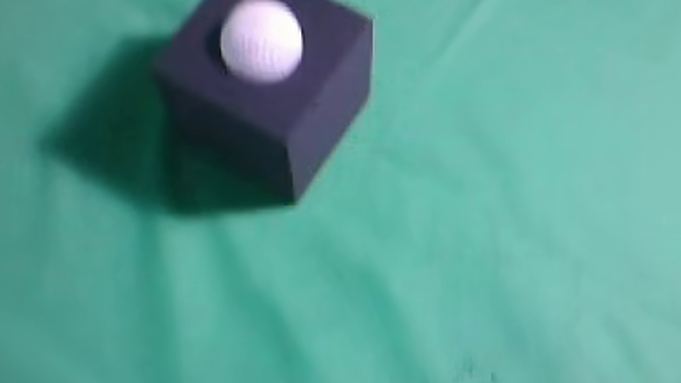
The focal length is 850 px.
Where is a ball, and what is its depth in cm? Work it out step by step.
Location: (262, 37)
Endpoints: (220, 40), (302, 40)
Apparent size = 302 - 220 = 82 px
Actual size: about 4.0 cm
Distance = focal length * actual size / apparent size = 850 * 4.0 / 82 = 41.5 cm
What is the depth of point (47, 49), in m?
0.522
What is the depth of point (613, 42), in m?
0.517
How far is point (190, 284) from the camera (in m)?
0.469
